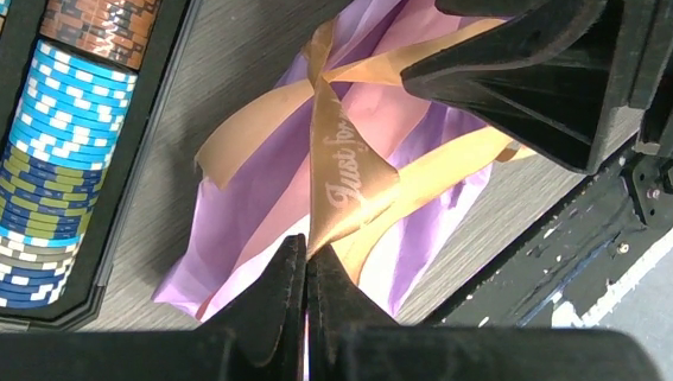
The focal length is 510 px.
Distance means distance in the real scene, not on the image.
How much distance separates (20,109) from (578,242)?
424 millimetres

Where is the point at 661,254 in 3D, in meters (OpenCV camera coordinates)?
(0.311, 0.061, 0.503)

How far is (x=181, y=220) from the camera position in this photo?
28.9 centimetres

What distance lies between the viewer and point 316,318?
0.286ft

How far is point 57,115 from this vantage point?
0.190 m

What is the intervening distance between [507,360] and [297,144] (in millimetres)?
236

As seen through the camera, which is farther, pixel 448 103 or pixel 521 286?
pixel 521 286

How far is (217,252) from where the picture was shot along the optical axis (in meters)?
0.263

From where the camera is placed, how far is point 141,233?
0.281m

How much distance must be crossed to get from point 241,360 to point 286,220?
202mm

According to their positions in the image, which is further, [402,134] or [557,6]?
[402,134]

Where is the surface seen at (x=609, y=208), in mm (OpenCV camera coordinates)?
(237, 15, 456)

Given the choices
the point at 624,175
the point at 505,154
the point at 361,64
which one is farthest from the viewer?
the point at 624,175

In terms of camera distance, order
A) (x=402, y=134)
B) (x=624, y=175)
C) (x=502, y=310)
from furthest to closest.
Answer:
(x=624, y=175) → (x=502, y=310) → (x=402, y=134)

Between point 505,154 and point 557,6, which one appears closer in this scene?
point 557,6

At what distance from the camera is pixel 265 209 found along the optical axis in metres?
0.262

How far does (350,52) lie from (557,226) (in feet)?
0.887

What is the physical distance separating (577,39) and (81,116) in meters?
0.172

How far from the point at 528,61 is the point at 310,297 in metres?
0.093

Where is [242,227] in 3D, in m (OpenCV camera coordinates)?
(-0.049, 0.019, 0.265)

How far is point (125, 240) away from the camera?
277mm

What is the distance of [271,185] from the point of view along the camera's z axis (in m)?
0.266

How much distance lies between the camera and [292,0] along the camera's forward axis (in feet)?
0.951
